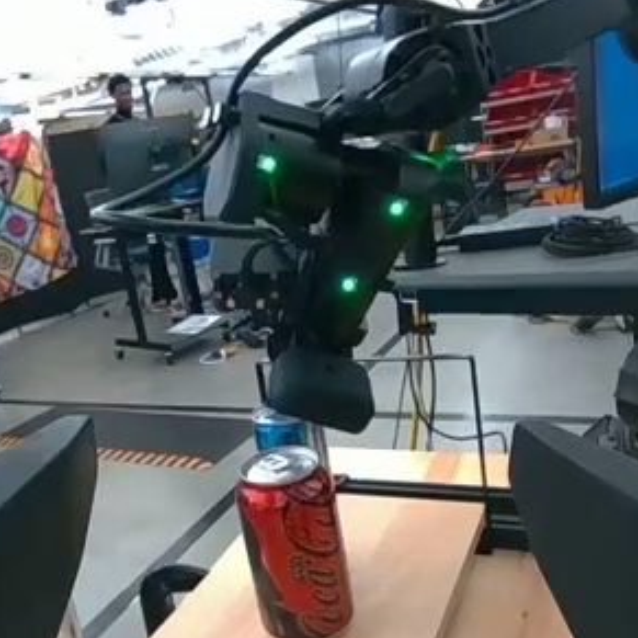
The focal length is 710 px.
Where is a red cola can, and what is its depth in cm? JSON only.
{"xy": [286, 494], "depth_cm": 45.1}
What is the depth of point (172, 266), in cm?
528.3
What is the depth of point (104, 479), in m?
3.026
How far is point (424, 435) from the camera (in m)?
1.294
